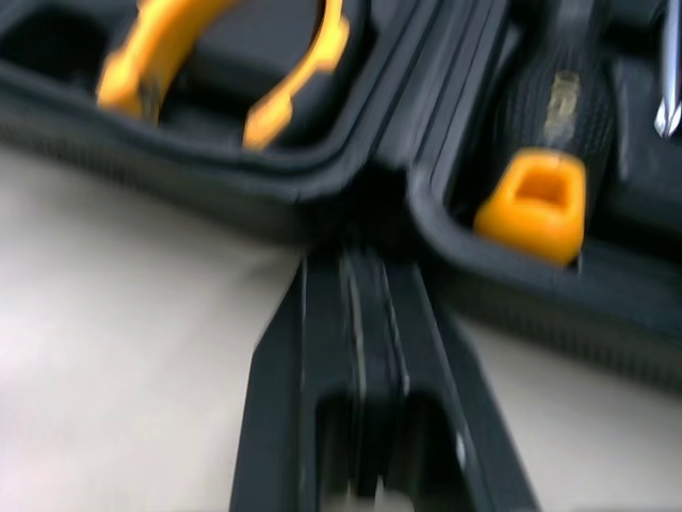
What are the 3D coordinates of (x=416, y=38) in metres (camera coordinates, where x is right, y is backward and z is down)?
(0.016, -0.089, -0.046)

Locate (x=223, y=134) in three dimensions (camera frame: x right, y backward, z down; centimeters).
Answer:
(-2.8, -10.0, -2.8)

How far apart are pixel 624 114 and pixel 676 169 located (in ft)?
0.047

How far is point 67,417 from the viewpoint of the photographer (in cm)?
7.7

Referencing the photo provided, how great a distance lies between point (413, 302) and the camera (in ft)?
0.211

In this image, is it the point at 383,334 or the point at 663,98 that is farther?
the point at 663,98

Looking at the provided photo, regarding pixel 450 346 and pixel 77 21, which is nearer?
pixel 450 346

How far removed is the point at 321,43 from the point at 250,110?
2.2 cm

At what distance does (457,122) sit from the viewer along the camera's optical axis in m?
0.079

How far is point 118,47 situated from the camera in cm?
8.9

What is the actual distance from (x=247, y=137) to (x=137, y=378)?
5.2 centimetres

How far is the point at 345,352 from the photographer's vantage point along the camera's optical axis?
5.7 centimetres

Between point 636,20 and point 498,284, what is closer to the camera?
point 498,284

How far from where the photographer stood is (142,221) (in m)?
0.095

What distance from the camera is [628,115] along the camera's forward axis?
0.271 ft

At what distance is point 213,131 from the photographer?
0.101m

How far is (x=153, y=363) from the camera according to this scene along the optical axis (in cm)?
8.2

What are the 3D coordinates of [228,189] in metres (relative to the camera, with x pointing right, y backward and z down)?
(-0.019, -0.073, -0.011)

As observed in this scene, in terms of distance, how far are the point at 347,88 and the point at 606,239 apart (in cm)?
6.3

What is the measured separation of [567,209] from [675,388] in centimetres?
4.2

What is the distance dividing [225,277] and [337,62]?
51mm
